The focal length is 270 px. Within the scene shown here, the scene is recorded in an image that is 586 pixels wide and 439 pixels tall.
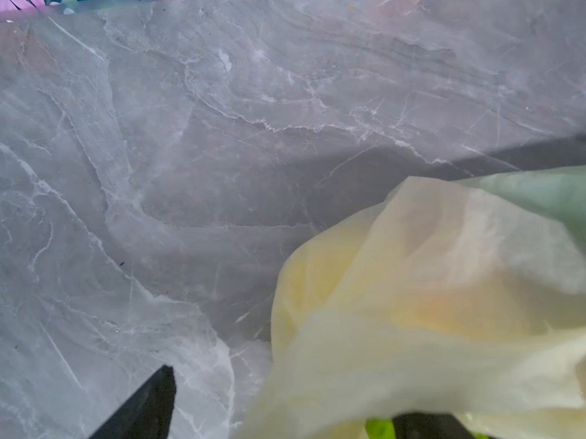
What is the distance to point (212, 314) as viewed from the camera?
0.197m

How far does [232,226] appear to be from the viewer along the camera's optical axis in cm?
21.3

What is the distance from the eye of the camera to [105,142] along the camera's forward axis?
243mm

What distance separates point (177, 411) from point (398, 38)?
0.324 meters

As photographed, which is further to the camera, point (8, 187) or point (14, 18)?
point (14, 18)

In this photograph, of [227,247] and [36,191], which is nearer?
[227,247]

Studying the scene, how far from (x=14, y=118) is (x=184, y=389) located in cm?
29.2

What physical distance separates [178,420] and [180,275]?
9.3 centimetres

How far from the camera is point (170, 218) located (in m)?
0.219

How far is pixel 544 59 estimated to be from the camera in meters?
0.225

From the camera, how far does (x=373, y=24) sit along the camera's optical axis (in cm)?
24.8

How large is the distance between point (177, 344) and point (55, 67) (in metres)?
0.287

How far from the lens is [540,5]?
0.237m

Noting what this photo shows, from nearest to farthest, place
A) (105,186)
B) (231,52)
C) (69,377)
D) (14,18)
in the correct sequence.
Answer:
(69,377), (105,186), (231,52), (14,18)

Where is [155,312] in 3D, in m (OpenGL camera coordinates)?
(-0.104, -0.066, -0.201)

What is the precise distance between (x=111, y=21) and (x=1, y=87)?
0.128 meters

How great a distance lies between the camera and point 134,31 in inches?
10.75

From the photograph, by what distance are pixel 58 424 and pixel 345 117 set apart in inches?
12.01

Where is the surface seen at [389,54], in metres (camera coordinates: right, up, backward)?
(0.081, 0.130, -0.239)

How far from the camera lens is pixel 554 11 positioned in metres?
0.235

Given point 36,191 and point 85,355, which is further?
point 36,191

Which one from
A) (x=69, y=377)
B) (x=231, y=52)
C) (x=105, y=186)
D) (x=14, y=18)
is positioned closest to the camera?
(x=69, y=377)

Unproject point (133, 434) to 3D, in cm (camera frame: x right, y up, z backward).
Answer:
(-4.0, -5.0, -6.5)
